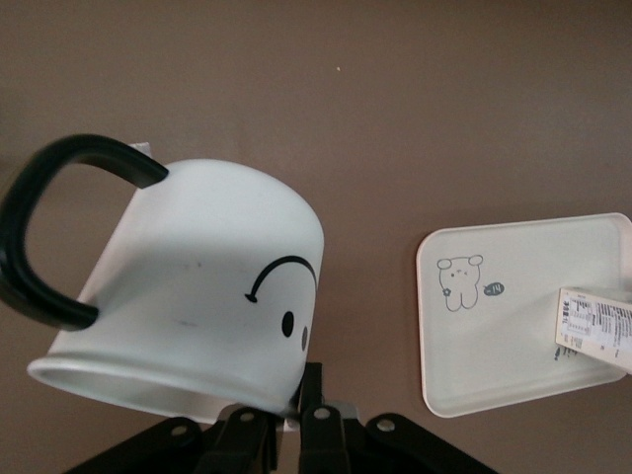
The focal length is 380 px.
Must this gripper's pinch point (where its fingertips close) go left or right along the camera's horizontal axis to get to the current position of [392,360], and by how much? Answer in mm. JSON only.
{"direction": "right", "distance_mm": 92}

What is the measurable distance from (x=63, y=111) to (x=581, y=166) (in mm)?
570

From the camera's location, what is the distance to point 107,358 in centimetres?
9.1

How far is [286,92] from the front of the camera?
38.2cm

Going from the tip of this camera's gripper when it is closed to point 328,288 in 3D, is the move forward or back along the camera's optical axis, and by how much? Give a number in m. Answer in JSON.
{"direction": "forward", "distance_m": 0.241}

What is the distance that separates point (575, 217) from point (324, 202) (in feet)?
1.059

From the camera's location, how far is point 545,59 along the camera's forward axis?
44.9 cm

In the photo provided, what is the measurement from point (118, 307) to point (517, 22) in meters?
0.515

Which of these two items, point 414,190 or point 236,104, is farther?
point 414,190

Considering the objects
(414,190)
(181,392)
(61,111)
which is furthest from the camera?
(414,190)

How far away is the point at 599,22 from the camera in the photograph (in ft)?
1.517

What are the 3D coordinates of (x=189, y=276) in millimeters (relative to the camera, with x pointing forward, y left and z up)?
(107, 37, -10)

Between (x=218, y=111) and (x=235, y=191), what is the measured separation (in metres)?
0.272

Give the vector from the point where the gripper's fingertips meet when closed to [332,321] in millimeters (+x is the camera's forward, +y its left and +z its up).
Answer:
(245, -24, -23)

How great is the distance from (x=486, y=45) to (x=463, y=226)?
0.676 feet

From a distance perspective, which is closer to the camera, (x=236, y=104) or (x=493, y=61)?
(x=236, y=104)

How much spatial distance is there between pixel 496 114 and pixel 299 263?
15.85 inches

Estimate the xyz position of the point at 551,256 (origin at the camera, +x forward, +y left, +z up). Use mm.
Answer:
(469, -287, -18)

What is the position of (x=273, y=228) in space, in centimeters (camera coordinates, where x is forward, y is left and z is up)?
(12.8, 1.5, 0.4)

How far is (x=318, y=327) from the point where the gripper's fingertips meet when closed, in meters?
0.244

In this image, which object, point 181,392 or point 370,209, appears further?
point 370,209

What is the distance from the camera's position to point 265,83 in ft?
1.234

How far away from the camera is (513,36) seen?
17.20 inches

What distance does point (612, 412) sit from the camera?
0.511m

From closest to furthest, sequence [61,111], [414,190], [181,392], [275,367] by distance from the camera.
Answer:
[275,367] < [181,392] < [61,111] < [414,190]

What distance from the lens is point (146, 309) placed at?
0.100 meters

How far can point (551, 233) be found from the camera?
1.528 ft
